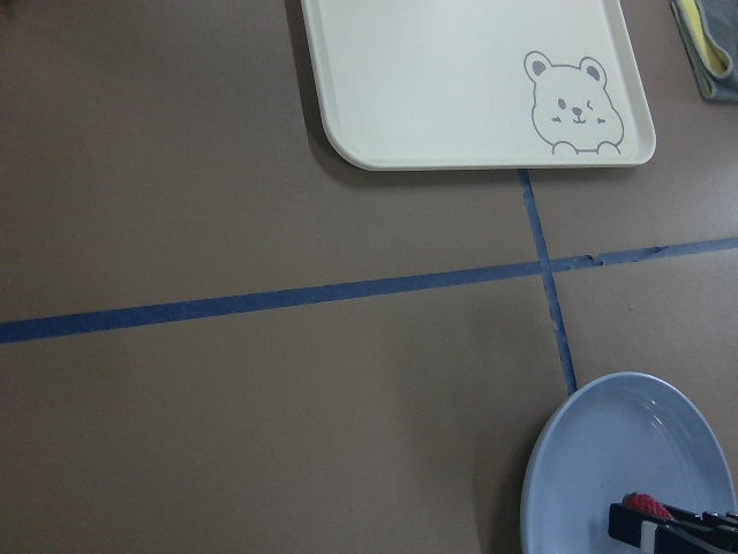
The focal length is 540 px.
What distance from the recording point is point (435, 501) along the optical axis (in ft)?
1.060

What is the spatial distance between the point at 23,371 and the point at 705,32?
642 mm

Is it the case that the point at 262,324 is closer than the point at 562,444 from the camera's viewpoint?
Yes

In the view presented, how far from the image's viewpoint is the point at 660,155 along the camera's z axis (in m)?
0.480

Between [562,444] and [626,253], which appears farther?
[626,253]

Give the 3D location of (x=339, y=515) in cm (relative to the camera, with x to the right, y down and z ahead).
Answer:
(-1.7, 13.0, 29.7)

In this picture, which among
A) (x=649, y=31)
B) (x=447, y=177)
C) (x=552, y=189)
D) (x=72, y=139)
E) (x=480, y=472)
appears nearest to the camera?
(x=72, y=139)

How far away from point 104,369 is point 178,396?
38 millimetres

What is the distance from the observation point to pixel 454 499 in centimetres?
32.9

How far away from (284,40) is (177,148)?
0.104m

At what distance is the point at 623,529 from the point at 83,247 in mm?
365

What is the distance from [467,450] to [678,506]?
18.8 cm

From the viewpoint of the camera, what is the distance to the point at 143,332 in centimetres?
27.4

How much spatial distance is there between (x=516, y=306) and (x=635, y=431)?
0.133 metres

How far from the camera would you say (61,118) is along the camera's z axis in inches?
10.93

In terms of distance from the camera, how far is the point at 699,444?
1.329 ft

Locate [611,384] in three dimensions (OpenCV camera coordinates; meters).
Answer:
(0.169, 0.073, 0.374)

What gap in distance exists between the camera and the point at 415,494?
0.319 meters

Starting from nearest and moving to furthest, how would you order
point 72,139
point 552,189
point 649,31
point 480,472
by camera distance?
point 72,139 < point 480,472 < point 552,189 < point 649,31

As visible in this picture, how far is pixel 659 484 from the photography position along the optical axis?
1.299 feet

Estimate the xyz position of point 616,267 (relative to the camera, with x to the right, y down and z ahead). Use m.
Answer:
(0.197, -0.010, 0.428)

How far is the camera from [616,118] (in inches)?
18.20

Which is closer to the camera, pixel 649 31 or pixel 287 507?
pixel 287 507
